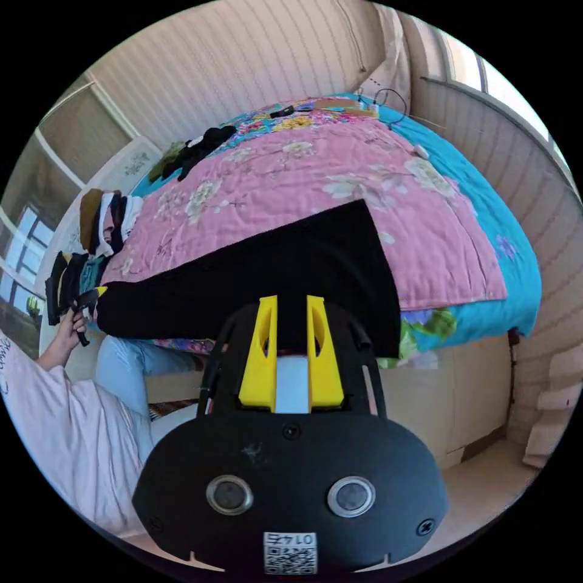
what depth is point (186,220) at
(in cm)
44
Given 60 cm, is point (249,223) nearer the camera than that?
yes
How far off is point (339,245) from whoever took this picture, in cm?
26
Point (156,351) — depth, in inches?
20
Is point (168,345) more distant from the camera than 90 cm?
no
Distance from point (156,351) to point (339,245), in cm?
72
